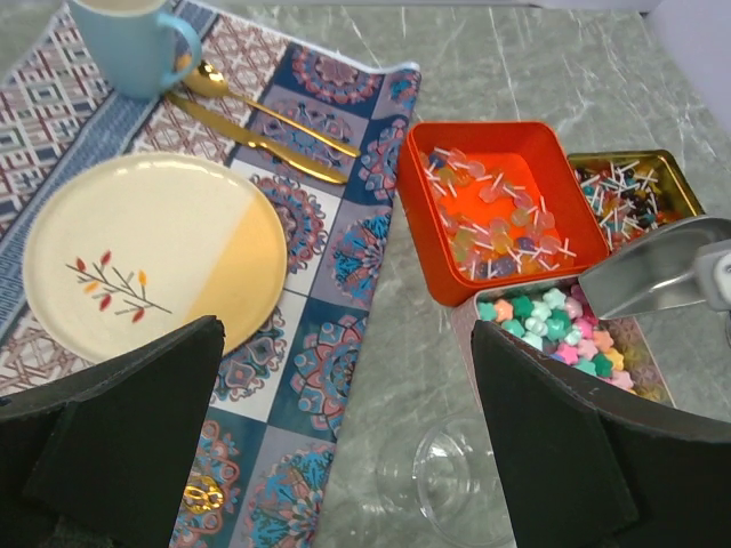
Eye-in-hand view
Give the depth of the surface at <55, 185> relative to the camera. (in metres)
The depth is 0.392 m.
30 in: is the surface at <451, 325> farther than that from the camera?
No.
